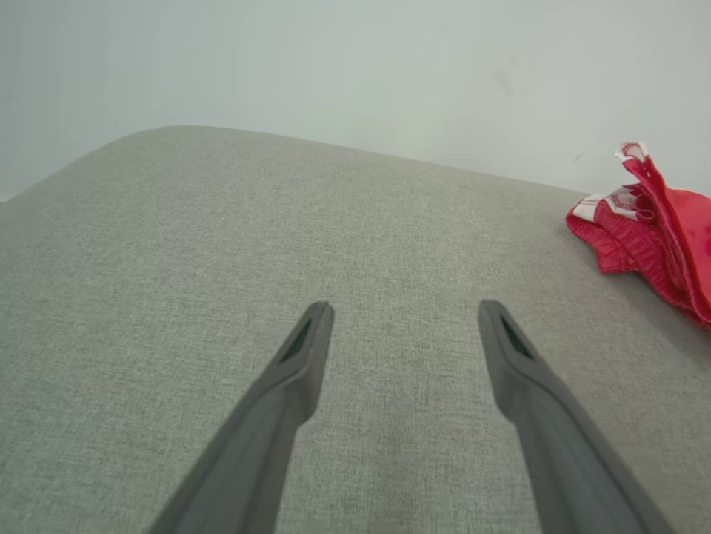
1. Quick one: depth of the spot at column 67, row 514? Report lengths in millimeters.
136 mm
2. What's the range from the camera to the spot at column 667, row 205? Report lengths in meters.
0.212 m
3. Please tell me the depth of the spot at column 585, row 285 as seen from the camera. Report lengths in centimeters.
24.5 cm
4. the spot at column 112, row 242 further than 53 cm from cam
no
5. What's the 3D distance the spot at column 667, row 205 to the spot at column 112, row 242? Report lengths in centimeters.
35.8 cm
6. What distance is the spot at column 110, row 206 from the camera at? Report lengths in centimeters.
28.4 cm
